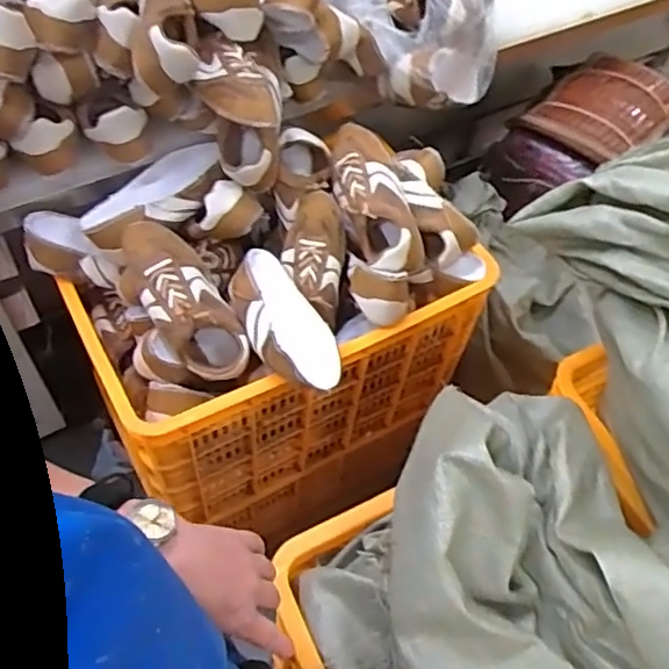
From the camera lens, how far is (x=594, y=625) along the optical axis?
1.972ft

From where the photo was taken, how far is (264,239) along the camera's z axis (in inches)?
41.27

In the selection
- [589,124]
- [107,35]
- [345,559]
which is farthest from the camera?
[589,124]

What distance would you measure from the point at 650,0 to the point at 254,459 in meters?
1.267

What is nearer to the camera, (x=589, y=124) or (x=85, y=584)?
(x=85, y=584)

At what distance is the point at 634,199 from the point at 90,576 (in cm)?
61.9

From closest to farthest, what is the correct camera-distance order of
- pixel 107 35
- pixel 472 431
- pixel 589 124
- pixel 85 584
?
pixel 85 584 < pixel 472 431 < pixel 107 35 < pixel 589 124

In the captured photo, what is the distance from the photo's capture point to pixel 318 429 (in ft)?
3.644

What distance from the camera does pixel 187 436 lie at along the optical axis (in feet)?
2.858

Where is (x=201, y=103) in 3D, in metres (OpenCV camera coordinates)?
(-0.187, -0.323, 0.922)

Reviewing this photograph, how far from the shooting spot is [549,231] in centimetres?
71.9

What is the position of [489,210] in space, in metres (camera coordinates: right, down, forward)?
(0.289, -0.231, 1.226)

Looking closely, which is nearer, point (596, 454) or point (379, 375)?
point (596, 454)

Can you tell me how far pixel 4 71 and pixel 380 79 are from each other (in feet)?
1.789

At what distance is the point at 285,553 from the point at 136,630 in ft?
1.379

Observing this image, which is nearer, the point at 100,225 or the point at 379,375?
the point at 100,225

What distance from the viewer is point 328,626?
64.2cm

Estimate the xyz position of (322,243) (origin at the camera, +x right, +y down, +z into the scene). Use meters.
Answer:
(-0.018, -0.133, 0.961)

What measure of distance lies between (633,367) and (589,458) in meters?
0.126

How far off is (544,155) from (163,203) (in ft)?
2.761

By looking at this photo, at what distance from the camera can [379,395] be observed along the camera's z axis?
1135mm

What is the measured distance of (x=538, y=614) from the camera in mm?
638

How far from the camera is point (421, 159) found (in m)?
1.040
